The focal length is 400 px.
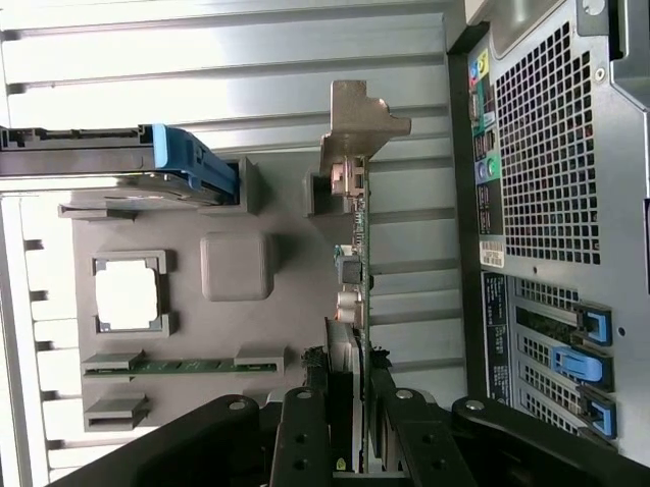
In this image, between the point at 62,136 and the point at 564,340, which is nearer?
the point at 62,136

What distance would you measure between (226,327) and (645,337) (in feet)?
0.83

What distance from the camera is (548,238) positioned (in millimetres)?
212

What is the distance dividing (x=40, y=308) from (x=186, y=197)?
19.5 cm

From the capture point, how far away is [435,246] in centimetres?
31.2

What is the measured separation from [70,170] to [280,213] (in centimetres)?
16.5

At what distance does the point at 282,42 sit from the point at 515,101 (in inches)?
6.94

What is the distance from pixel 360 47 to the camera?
30.7cm

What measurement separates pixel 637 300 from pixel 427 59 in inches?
8.99

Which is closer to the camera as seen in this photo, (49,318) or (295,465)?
(295,465)

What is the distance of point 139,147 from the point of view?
0.15 meters

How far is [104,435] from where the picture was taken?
317 millimetres

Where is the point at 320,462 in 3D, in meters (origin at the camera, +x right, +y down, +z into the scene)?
(-0.001, 0.042, 0.076)

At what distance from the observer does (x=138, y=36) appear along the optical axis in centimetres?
30.7

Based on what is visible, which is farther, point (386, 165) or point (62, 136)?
point (386, 165)

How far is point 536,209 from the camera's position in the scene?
0.22 metres

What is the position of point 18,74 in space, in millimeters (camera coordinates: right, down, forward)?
(-237, -131, 308)

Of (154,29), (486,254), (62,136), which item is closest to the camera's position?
(62,136)

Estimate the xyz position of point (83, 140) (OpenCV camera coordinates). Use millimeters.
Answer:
(-94, -40, 155)

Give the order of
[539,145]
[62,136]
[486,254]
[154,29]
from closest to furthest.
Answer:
[62,136]
[539,145]
[486,254]
[154,29]

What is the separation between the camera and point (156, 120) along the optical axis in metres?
0.31

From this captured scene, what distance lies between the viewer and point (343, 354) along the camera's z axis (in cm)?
14.3

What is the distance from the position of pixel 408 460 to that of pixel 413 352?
9.74 inches
